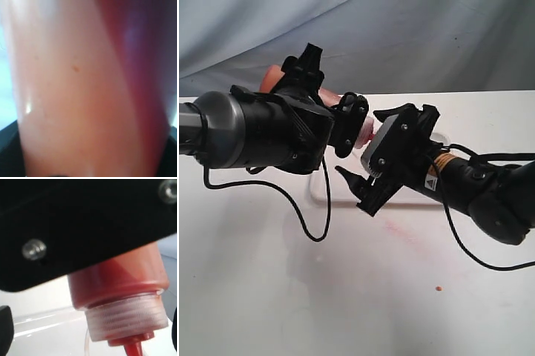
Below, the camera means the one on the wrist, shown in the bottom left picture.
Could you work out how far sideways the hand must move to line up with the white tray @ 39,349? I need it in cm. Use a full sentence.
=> The arm's lateral step to align the jaws with the white tray @ 39,349 is 6.4cm left.
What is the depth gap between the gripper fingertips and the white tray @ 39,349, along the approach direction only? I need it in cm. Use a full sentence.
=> The fingertips would draw even with the white tray @ 39,349 after a forward move of 11.7cm.
